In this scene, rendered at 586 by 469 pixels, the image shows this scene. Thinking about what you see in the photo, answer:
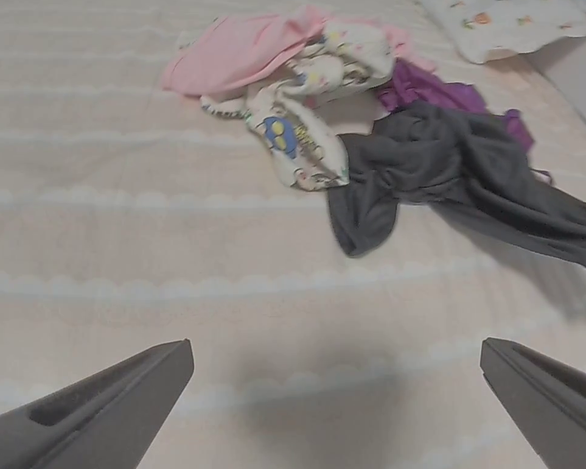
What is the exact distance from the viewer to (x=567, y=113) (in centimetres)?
58.4

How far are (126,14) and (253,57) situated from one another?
312 millimetres

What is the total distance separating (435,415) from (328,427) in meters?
0.09

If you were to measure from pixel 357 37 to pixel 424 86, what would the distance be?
13.5 centimetres

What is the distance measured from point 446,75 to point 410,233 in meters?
0.42

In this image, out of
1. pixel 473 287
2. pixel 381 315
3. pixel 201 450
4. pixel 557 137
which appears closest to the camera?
pixel 201 450

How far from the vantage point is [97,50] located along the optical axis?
1.145 ft

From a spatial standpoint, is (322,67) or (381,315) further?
(322,67)

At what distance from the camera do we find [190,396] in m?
0.20

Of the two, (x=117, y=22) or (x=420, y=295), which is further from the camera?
(x=117, y=22)

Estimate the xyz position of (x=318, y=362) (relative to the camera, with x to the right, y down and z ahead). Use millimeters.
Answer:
(17, 93, 223)

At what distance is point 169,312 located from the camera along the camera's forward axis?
22.1 centimetres

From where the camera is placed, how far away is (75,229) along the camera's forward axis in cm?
23.3

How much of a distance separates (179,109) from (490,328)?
387 millimetres

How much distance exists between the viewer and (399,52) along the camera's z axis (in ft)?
1.25

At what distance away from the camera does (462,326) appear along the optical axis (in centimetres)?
25.7

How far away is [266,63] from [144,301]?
244 millimetres

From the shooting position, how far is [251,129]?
0.33m

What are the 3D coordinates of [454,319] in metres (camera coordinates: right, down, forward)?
(0.142, 0.080, 0.259)

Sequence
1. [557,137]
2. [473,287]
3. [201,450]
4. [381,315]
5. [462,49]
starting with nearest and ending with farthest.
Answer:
1. [201,450]
2. [381,315]
3. [473,287]
4. [557,137]
5. [462,49]

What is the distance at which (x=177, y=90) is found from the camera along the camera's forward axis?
0.33m

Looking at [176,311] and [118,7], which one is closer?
[176,311]

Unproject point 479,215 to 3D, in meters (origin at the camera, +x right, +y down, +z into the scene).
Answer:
(0.196, -0.016, 0.298)
